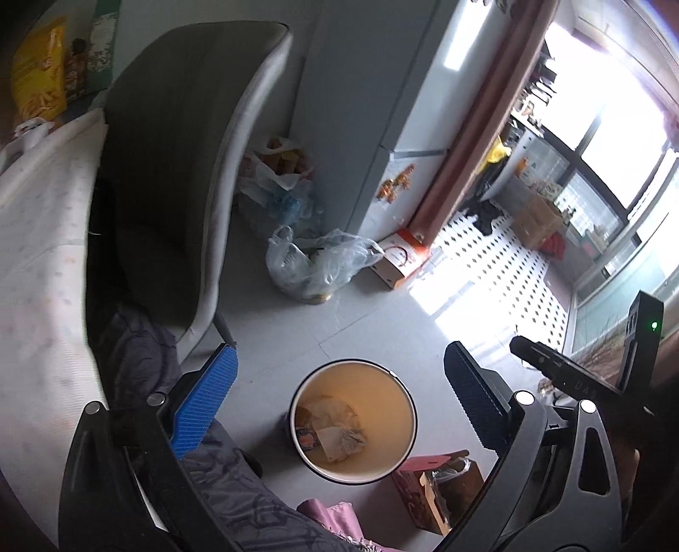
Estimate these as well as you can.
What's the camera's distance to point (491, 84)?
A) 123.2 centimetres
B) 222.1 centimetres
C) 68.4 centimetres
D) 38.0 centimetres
C
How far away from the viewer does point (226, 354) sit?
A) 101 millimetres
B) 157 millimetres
A
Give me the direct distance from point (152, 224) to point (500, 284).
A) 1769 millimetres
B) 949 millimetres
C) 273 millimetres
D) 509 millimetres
A
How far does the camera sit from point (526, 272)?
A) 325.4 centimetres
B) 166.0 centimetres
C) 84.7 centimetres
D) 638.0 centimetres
B
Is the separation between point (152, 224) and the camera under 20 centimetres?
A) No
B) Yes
A
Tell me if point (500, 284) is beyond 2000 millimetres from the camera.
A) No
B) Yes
A
